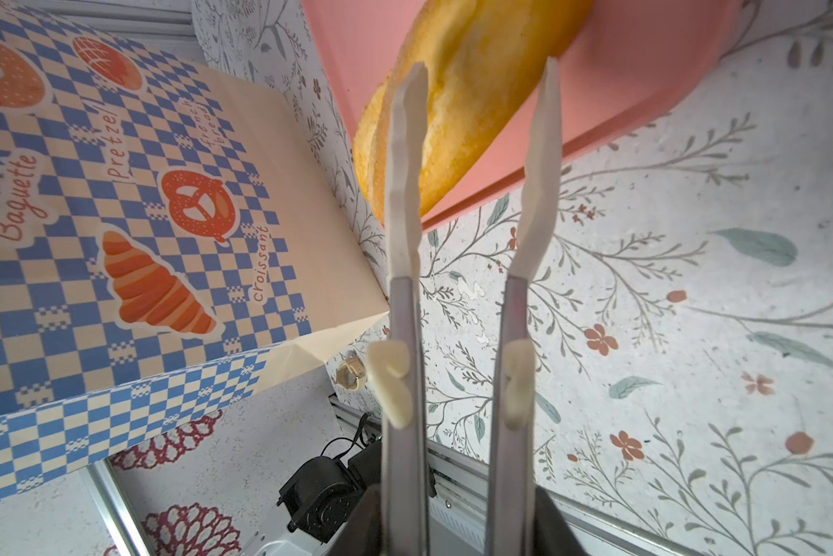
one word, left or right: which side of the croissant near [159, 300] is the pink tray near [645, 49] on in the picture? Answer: right
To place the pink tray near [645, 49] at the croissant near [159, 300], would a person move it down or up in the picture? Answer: down
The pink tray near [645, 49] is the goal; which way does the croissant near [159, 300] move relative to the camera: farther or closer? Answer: closer
